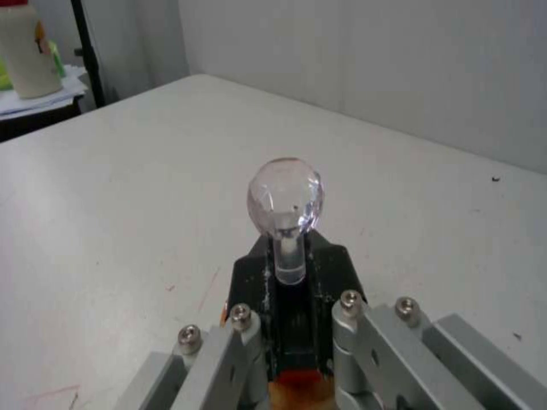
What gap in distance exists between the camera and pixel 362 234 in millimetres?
209

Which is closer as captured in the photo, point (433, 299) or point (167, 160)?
point (433, 299)

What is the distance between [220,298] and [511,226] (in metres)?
0.218

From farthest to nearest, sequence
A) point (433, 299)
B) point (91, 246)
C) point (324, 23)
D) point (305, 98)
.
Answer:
1. point (305, 98)
2. point (324, 23)
3. point (91, 246)
4. point (433, 299)

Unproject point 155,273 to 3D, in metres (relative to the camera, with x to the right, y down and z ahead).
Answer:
(-0.082, 0.034, 0.190)

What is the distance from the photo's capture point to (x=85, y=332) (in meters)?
0.161

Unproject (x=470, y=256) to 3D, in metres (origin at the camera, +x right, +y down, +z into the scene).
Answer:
(0.135, 0.026, 0.188)

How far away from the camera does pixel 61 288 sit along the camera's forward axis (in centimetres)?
18.2

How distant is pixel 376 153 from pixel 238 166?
0.147 m

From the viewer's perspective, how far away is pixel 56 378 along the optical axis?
144 millimetres

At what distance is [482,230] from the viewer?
0.673ft

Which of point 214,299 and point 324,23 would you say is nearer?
point 214,299

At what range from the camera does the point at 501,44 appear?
0.822 feet

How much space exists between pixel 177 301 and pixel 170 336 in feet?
0.064

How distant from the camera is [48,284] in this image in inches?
7.31

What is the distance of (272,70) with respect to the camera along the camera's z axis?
44.0 cm

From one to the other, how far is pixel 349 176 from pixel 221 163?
132 millimetres

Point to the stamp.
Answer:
[286,228]
